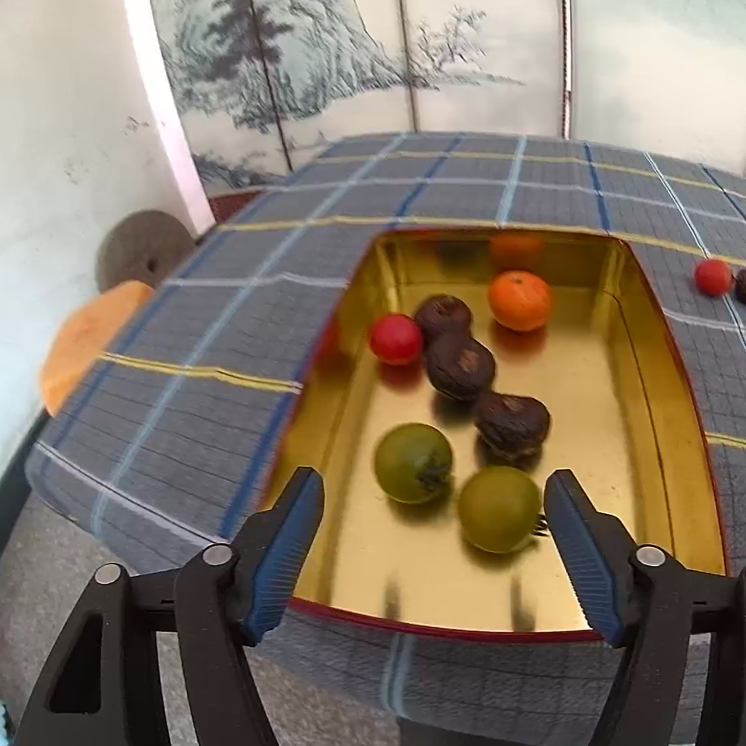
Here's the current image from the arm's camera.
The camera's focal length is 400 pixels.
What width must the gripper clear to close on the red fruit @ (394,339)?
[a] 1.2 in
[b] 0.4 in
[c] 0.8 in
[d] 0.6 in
[a]
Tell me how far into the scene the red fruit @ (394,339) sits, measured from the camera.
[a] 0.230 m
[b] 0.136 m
[a]
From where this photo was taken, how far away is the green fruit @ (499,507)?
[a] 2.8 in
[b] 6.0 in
[b]
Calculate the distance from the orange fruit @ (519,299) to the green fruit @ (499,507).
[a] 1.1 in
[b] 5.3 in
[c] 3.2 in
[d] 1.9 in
[b]
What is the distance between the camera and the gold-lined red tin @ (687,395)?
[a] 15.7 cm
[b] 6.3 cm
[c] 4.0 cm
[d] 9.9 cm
[a]
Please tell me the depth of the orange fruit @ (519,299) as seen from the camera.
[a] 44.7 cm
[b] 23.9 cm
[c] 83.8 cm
[b]
